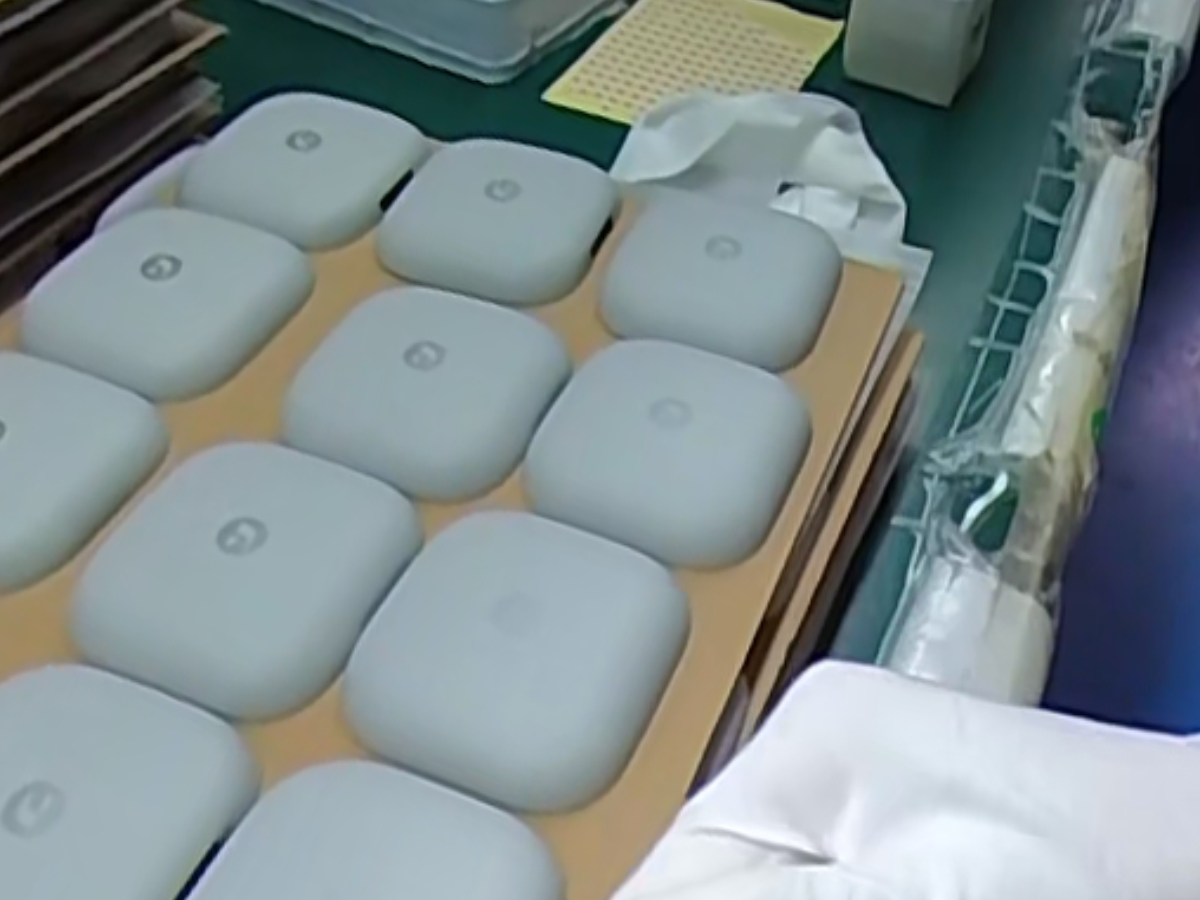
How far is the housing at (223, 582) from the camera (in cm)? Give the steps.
Edges: (314, 456), (163, 690)
Actual span ≈ 6.3 cm
Span in pixels = sqrt((314 - 163)^2 + (690 - 456)^2) = 278 px
Focal length ≈ 1370 px
Depth = focal length * actual span / span in pixels = 1370 * 6.3 / 278 = 31.0 cm
